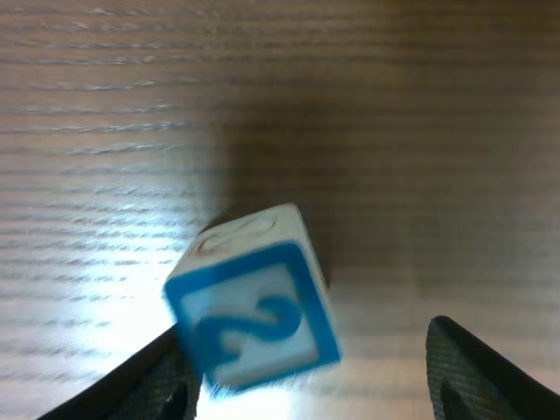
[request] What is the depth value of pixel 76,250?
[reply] approx. 10.7 centimetres
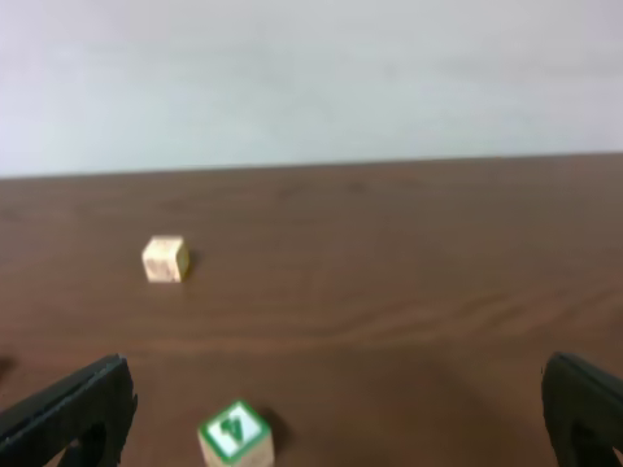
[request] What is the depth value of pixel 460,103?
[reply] approx. 59.0 centimetres
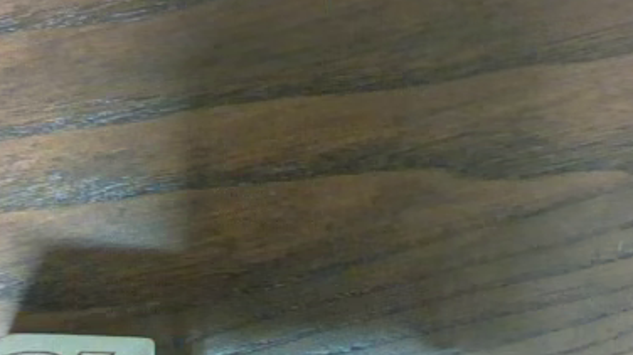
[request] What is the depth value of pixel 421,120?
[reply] approx. 10.2 centimetres
